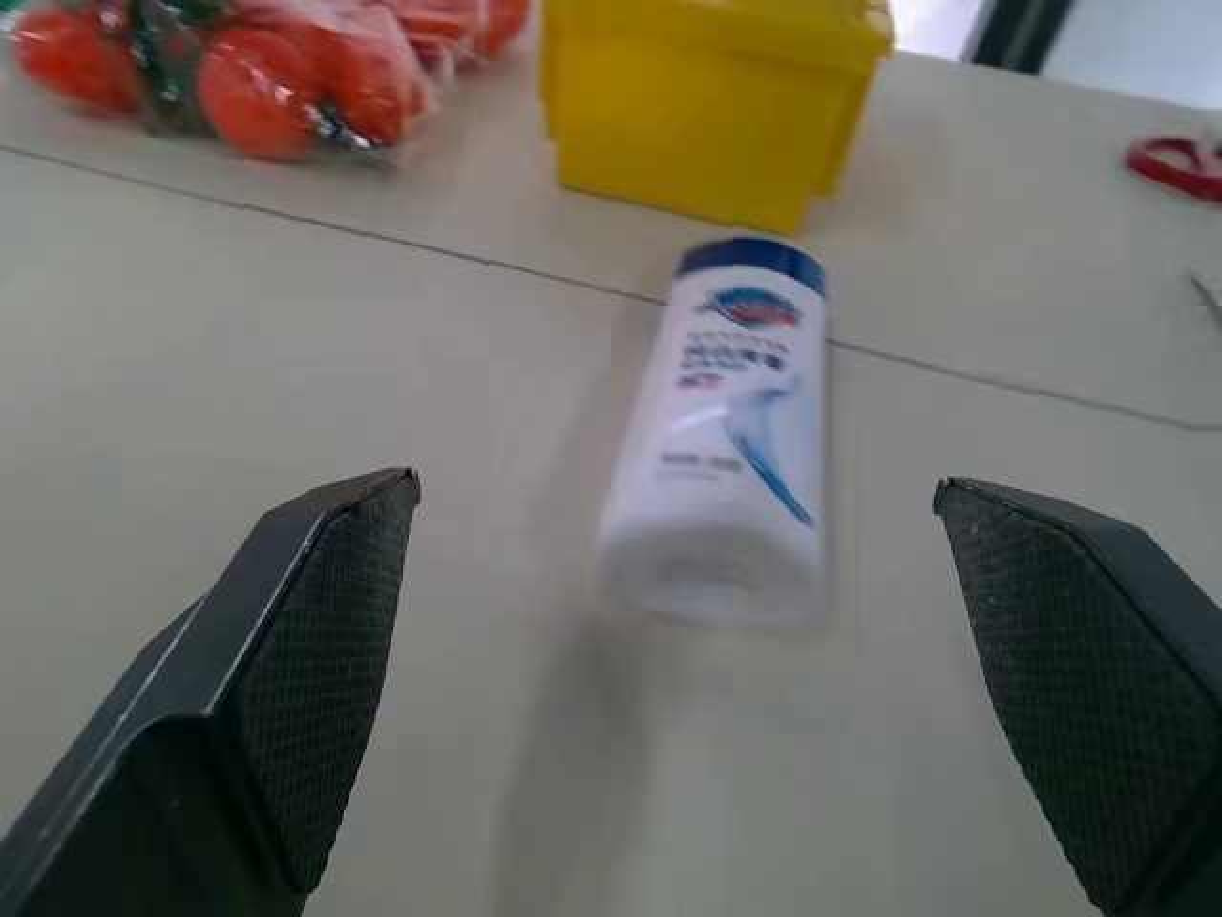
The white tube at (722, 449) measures 4.9 cm across.
